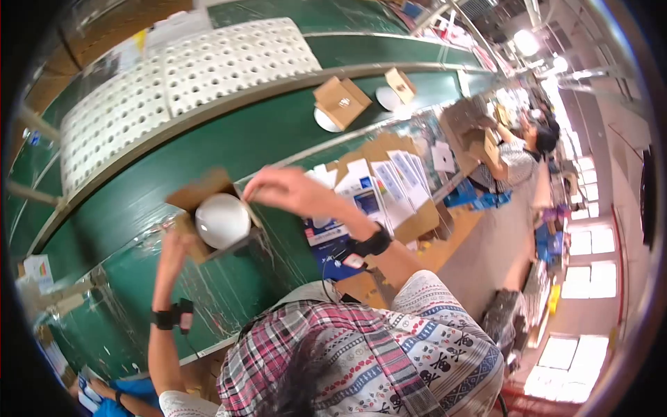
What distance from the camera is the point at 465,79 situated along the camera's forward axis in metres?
1.132

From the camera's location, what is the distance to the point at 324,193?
0.289 meters

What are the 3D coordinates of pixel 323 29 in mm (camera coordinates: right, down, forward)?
(-31, -753, 724)

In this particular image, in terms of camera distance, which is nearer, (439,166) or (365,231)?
(365,231)

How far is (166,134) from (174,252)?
374mm

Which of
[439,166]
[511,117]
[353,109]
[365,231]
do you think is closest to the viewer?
[365,231]

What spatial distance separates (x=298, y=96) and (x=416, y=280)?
62.6cm

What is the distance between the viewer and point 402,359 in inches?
6.30

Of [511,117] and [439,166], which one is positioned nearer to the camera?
[439,166]

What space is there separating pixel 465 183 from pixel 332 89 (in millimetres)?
1304

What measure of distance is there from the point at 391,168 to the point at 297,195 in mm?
455

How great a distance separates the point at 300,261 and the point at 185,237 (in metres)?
0.370

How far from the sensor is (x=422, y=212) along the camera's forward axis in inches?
26.49

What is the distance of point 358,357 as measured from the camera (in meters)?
0.176

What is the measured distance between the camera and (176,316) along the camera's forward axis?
0.874ft

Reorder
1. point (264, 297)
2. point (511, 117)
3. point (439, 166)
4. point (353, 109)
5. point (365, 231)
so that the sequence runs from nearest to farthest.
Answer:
point (365, 231), point (264, 297), point (353, 109), point (439, 166), point (511, 117)

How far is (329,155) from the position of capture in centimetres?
66.6

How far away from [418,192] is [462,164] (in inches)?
21.41

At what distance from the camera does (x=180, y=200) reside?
289 mm

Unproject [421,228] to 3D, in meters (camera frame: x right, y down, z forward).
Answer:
(0.308, 0.095, 0.673)

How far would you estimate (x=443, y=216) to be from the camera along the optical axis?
139.2 centimetres

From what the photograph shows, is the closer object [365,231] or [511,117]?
[365,231]

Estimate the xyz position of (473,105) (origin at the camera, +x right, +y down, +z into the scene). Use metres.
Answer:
(0.729, -0.484, 0.833)
